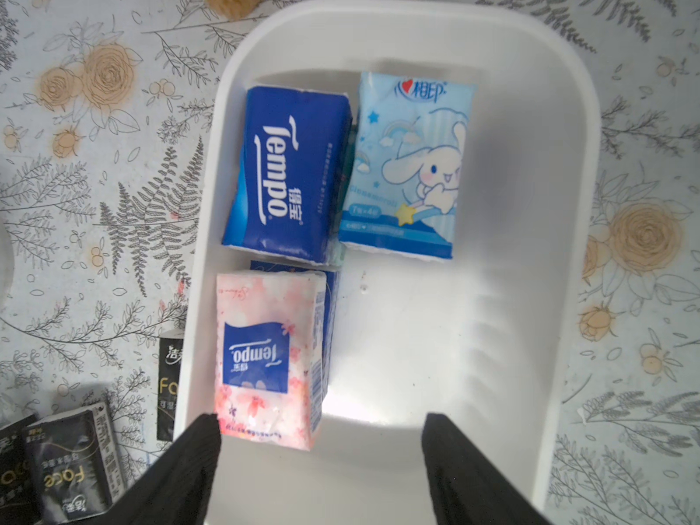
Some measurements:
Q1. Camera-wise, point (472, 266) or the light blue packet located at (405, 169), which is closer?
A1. The light blue packet located at (405, 169)

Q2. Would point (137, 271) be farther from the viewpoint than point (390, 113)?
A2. Yep

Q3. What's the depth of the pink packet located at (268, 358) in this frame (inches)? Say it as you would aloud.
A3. Five inches

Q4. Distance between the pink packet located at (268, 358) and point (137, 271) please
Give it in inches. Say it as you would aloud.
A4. Five inches

